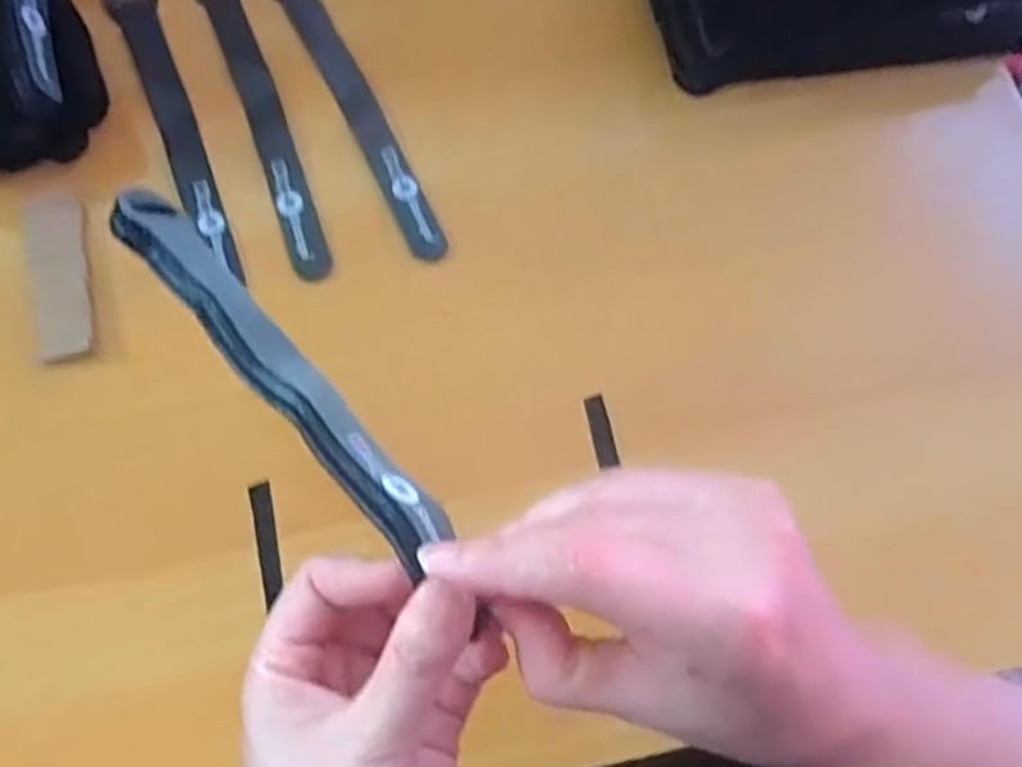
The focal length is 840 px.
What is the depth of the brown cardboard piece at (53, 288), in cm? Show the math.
Endpoints: (50, 193), (70, 362)
Real size ≈ 8.4 cm
Apparent size = √((70 - 50)² + (362 - 193)²) = 170 px
Depth = focal length × real size / apparent size = 840 × 8.4 / 170 = 41.5 cm
